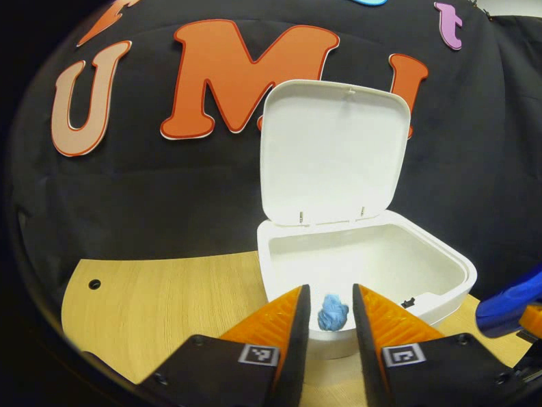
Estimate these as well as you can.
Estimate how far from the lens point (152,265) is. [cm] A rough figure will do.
That's 59 centimeters.
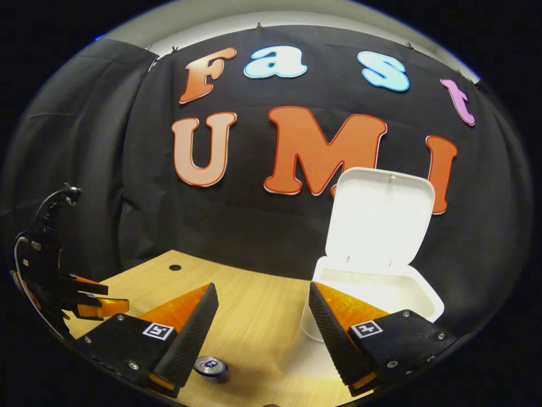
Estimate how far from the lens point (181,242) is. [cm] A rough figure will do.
That's 68 centimeters.
